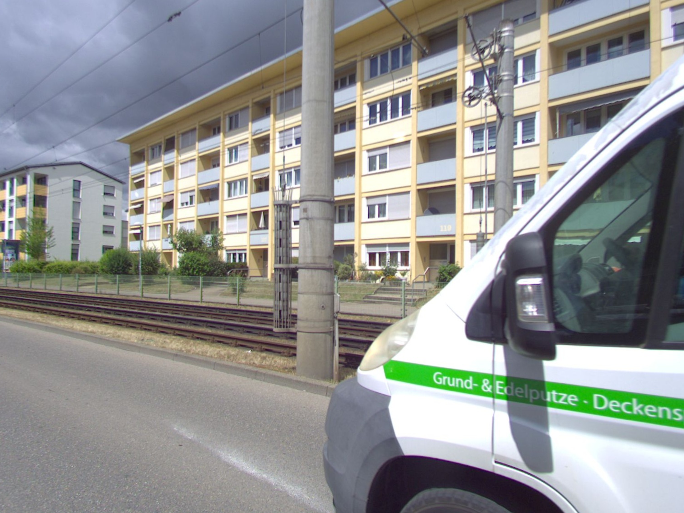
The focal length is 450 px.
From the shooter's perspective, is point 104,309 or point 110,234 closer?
point 104,309

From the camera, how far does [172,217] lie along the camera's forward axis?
40439 millimetres

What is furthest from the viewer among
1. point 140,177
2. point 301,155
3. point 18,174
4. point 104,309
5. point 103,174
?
point 103,174

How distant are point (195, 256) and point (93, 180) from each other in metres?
39.8

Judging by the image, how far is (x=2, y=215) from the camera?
57312 mm

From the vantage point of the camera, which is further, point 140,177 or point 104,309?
point 140,177

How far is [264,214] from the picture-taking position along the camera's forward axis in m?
33.5

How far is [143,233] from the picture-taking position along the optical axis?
4418 centimetres

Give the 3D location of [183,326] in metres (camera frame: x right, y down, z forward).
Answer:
(-4.38, 1.85, 12.01)

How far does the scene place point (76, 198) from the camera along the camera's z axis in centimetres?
5721

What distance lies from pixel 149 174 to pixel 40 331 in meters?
38.6

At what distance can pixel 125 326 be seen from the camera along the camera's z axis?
1176 cm

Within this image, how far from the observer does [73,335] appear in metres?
8.76

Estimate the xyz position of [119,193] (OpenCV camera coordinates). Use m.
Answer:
(-31.92, -8.74, 62.32)

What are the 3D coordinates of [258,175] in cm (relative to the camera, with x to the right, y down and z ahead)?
(-624, -572, 3240)

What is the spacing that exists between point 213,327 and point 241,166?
23.8m

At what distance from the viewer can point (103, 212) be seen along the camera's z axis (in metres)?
60.6

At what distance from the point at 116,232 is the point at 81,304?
47773 mm

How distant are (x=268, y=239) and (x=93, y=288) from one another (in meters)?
12.9

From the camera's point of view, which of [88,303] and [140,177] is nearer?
[88,303]

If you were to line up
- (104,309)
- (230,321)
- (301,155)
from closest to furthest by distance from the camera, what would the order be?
1. (301,155)
2. (230,321)
3. (104,309)

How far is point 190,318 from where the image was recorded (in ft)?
41.6

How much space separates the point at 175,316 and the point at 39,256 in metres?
43.4
